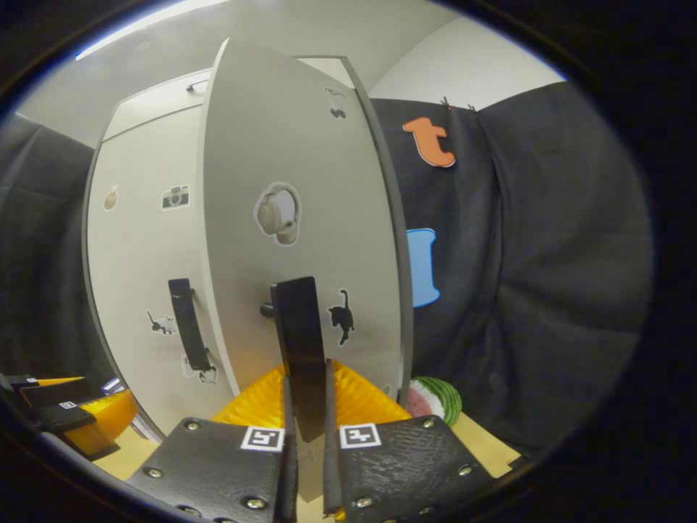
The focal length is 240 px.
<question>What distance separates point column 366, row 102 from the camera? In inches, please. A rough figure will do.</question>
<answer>11</answer>
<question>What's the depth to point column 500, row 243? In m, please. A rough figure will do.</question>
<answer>0.77</answer>
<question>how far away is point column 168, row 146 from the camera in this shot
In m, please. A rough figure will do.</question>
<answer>0.22</answer>
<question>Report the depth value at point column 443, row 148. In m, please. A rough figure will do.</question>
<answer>0.78</answer>
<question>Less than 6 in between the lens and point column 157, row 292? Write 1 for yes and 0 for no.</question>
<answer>0</answer>
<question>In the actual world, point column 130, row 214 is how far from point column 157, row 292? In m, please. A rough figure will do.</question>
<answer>0.13</answer>
